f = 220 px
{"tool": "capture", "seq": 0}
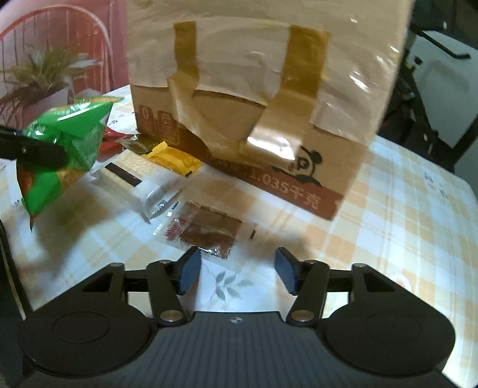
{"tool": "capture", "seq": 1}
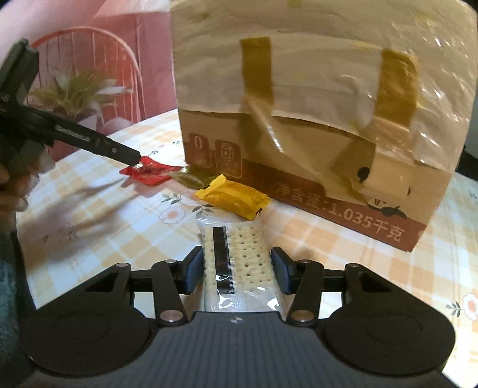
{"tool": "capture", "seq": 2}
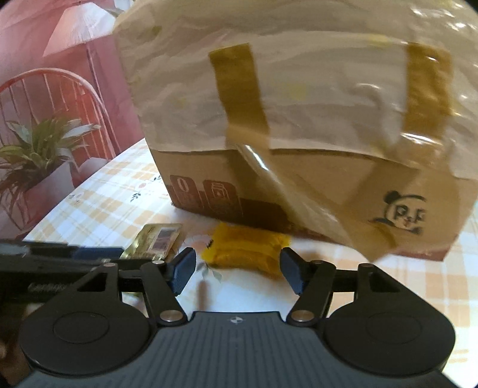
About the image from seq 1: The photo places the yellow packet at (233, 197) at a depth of 8.6 inches.
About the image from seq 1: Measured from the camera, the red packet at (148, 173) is 10.8 inches away.
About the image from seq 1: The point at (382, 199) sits 5.9 inches from the camera.
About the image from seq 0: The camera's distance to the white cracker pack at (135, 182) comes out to 7.7 inches.
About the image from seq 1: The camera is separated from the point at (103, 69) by 16.2 inches.
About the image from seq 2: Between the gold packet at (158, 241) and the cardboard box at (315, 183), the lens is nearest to the cardboard box.
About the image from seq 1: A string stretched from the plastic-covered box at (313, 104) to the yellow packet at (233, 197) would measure 4.5 inches.
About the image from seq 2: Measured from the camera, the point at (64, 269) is 3.9 inches away.
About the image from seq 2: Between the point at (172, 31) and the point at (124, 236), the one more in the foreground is the point at (172, 31).
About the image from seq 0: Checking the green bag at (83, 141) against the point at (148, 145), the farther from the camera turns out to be the point at (148, 145).
